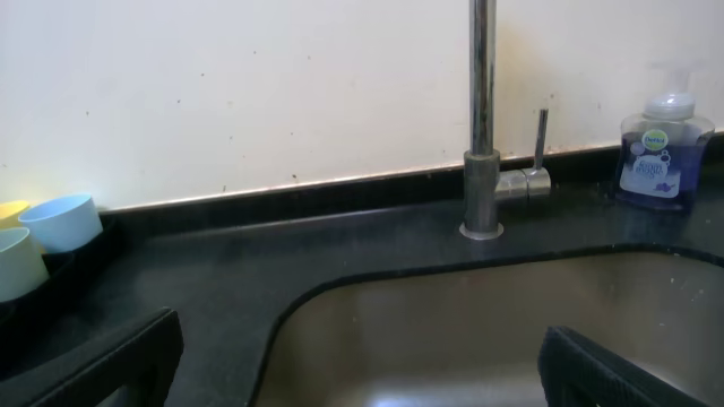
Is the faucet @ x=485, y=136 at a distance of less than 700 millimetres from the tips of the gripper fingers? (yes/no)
yes
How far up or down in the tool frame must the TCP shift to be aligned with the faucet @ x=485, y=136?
40 millimetres down
